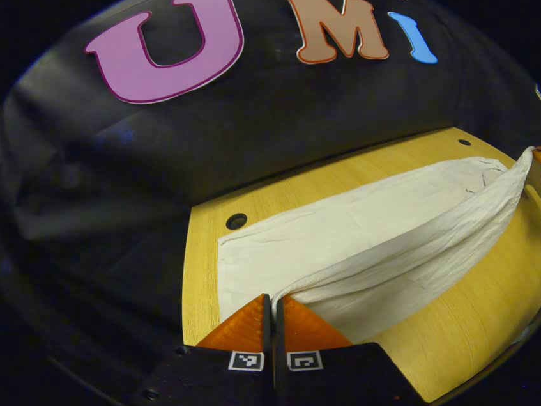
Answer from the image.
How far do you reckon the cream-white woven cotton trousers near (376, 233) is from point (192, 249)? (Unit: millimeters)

396mm or so.

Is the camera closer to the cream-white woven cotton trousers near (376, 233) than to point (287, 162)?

Yes

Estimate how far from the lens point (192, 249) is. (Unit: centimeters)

It's about 44.3cm away.

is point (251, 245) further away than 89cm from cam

No

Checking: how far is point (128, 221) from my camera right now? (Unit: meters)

0.457m.

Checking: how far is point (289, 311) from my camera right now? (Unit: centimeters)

That's 11.2cm.

